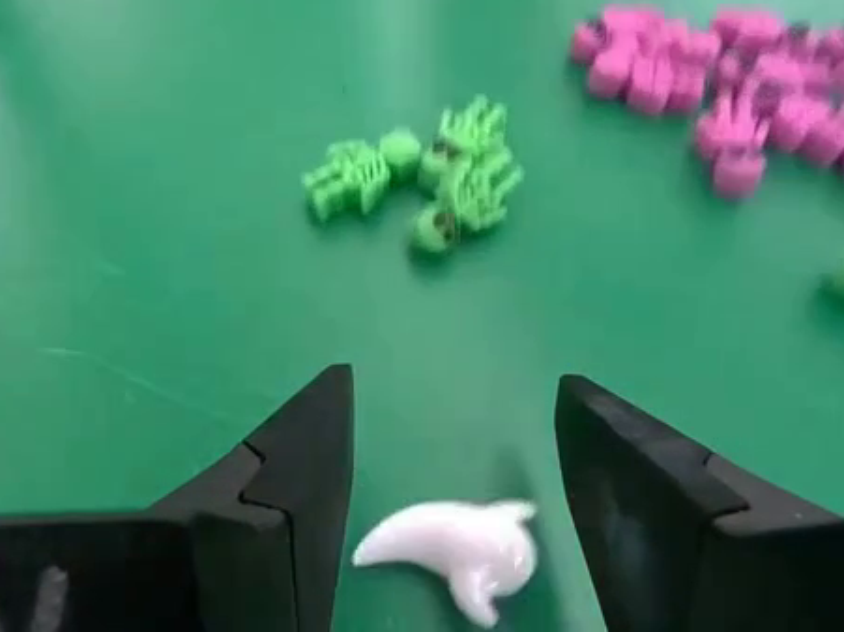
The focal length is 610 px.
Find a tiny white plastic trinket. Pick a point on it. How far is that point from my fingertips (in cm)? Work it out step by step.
Where the fingertips would meet: pixel (458, 398), depth ~ 10.9 cm
Tiny white plastic trinket: pixel (455, 545), depth ~ 11.3 cm
Ahead = object depth - fingertip depth = 11.3 - 10.9 = 0.4 cm
Right of the fingertips ~ 0.0 cm
Down from the fingertips ~ 2.8 cm
Straight-line distance = sqrt(ahead**2 + right**2 + down**2) = sqrt(0.4**2 + 0.0**2 + 2.8**2) = 2.8 cm
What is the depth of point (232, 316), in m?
0.150
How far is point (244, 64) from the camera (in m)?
0.212
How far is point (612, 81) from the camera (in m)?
0.193
